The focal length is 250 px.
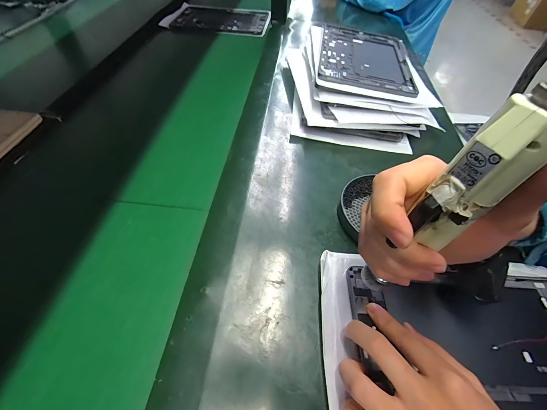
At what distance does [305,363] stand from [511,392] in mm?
182

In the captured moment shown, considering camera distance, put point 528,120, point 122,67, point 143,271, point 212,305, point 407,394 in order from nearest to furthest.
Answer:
point 528,120
point 407,394
point 212,305
point 143,271
point 122,67

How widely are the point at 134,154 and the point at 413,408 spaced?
1182 millimetres

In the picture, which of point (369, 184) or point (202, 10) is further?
point (202, 10)

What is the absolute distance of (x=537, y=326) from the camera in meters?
0.259

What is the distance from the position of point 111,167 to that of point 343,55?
966 millimetres

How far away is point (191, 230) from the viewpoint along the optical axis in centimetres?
31.6

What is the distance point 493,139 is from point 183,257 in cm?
29.3

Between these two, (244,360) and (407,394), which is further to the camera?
(244,360)

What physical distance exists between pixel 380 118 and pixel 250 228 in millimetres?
288

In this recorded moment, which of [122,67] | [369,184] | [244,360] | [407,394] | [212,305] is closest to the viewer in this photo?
[407,394]

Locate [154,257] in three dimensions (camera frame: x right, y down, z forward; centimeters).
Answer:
(-14.0, 6.2, 29.7)

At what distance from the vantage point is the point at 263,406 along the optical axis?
0.207 m

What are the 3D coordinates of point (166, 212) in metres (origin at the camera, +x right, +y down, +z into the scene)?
(-0.136, 0.009, 0.322)

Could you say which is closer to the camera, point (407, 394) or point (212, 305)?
point (407, 394)

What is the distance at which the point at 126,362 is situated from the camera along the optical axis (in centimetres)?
22.9

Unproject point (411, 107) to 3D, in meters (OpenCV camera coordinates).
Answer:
(0.222, -0.157, 0.409)

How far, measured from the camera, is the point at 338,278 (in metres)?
0.272

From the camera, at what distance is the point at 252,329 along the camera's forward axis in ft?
0.781

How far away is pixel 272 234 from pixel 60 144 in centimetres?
101.4

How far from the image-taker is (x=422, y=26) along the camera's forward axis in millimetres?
970

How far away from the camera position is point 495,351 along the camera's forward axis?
24.1cm

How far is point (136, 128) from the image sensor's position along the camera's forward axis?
1020mm
